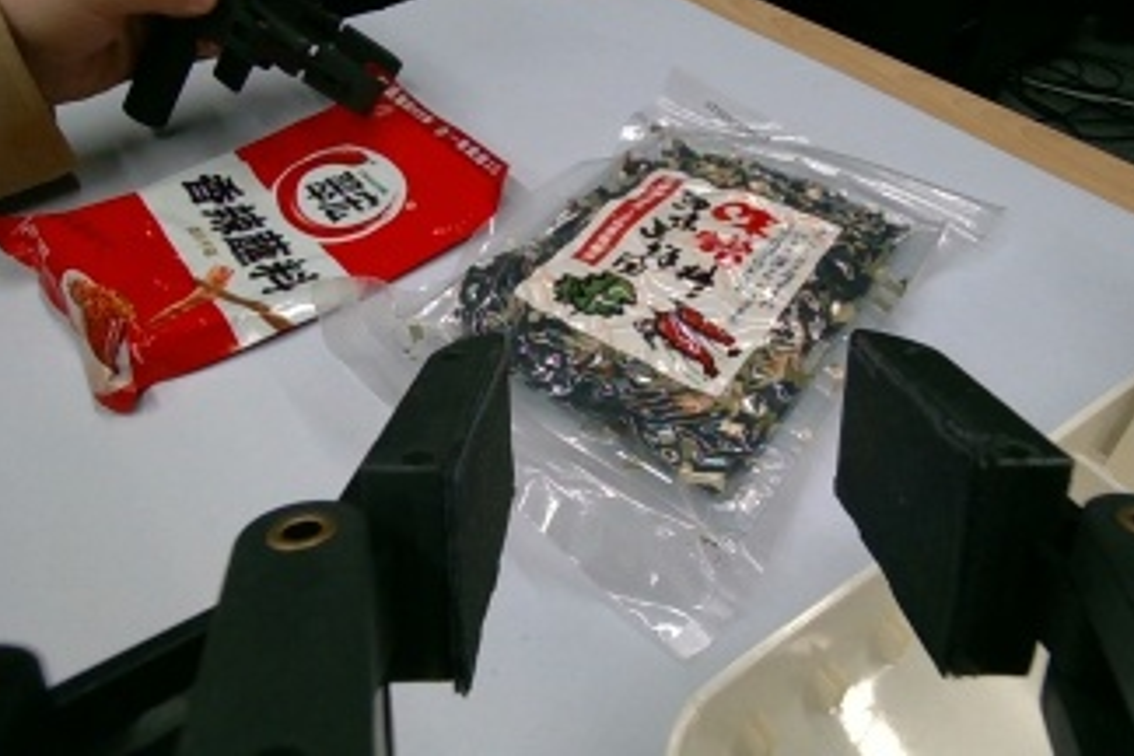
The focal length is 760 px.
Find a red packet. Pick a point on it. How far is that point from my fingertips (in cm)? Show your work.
Where the fingertips would meet: at (672, 381), depth ≈ 11.2 cm
Red packet: at (176, 267), depth ≈ 34.7 cm
Ahead = object depth − fingertip depth = 34.7 − 11.2 = 23.5 cm
Right of the fingertips ≈ -20.8 cm
Down from the fingertips ≈ -3.8 cm
Distance = √(ahead² + right² + down²) = √(23.5² + (-20.8)² + (-3.8)²) = 31.6 cm
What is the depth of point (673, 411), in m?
0.280
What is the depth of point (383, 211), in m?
0.388
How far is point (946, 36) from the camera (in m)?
1.515
